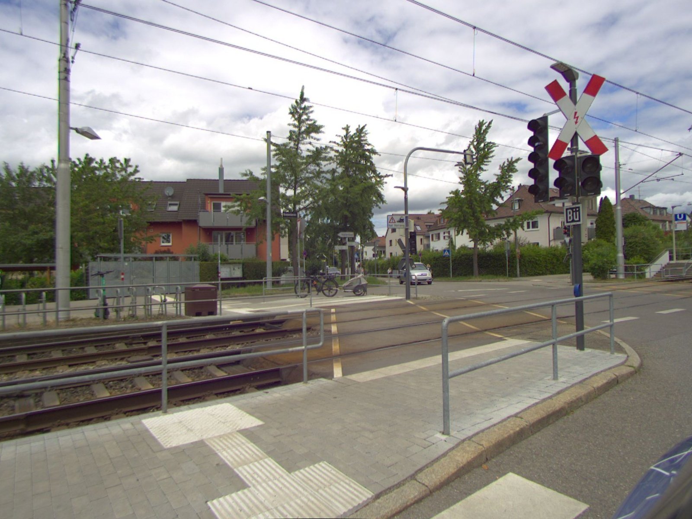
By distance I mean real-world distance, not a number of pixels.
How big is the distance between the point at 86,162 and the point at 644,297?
89.2 feet

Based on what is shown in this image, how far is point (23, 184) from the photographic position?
2341 centimetres

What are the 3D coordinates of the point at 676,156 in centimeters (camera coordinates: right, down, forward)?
(1903, -572, 2596)

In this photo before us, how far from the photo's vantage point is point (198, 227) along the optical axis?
122 ft

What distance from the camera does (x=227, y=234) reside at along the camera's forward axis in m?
44.2

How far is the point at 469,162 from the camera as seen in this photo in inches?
1535

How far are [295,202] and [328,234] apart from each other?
21.4ft

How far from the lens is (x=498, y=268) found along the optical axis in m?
41.0

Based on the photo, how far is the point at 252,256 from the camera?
31906 millimetres

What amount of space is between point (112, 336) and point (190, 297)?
10.5 ft

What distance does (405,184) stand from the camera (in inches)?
692

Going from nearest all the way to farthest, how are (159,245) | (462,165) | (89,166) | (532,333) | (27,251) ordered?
(532,333) → (27,251) → (89,166) → (462,165) → (159,245)

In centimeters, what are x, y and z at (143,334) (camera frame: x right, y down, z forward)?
(-455, 161, 940)

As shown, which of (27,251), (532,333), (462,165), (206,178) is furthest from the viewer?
(206,178)

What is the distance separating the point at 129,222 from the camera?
28.0 m

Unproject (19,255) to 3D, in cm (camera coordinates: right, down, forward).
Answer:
(-1825, -21, 2291)

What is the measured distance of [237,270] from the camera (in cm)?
2815

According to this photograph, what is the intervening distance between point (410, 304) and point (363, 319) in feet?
12.0

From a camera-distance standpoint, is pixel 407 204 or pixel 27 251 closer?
pixel 407 204

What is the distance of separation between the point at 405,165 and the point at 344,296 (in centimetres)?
577

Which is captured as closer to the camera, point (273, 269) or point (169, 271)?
point (169, 271)

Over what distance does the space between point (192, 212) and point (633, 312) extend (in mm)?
33432

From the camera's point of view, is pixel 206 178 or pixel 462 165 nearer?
pixel 462 165
